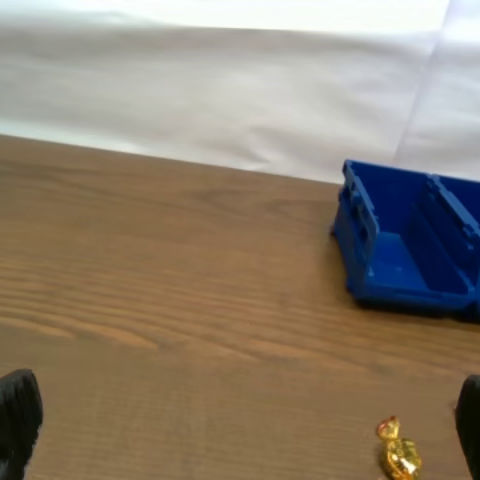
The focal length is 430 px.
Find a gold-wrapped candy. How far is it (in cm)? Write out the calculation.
Position in the image: (399, 458)
Opposite edges: (380, 457), (413, 444)
Size in the image = √((413 − 380)² + (457 − 444)²) = 35 px
Real size ≈ 2.3 cm
Distance from the camera = focal length × real size ÷ size in the image = 430 × 2.3 ÷ 35 = 28.3 cm
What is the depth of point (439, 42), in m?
0.509
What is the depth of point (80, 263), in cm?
39.1
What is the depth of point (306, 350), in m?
0.341
